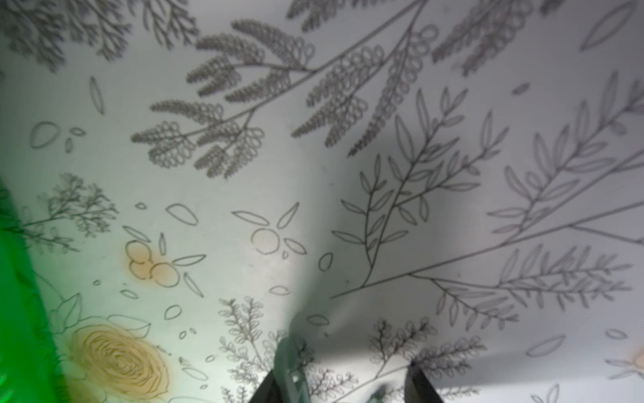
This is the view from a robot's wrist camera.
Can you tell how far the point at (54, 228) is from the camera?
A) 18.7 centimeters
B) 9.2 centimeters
B
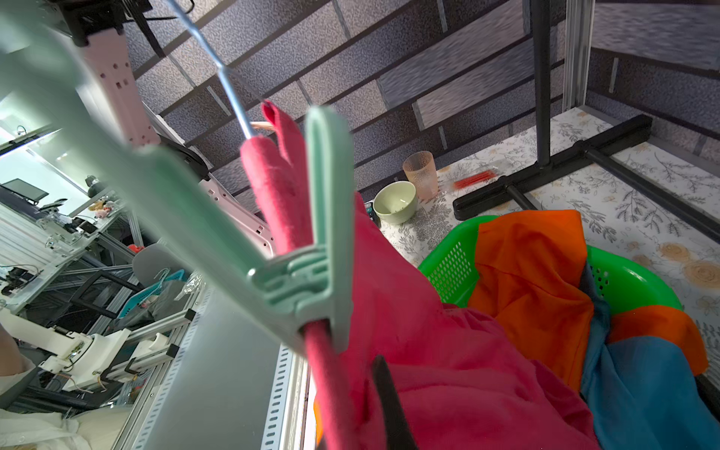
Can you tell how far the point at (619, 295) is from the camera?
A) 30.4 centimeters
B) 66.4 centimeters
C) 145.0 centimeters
A
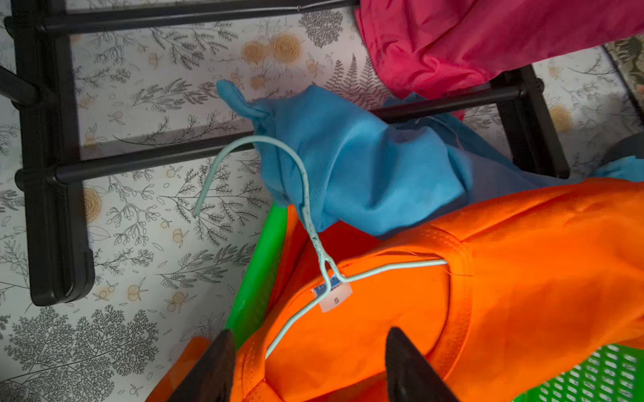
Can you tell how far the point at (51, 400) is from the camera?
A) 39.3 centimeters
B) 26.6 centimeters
B
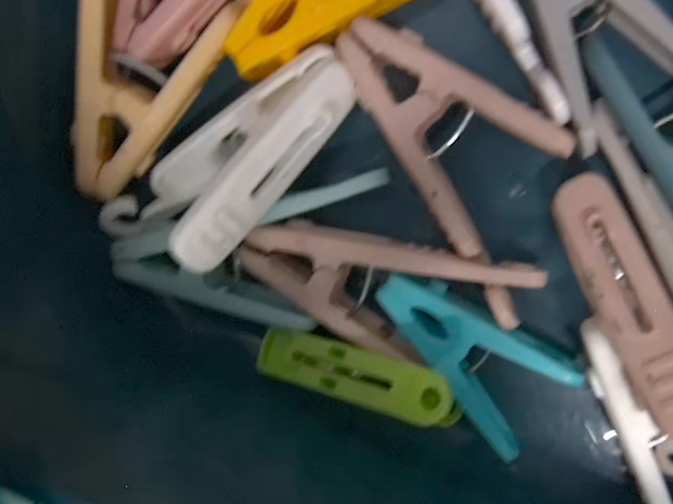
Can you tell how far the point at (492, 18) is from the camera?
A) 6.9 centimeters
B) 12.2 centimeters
B
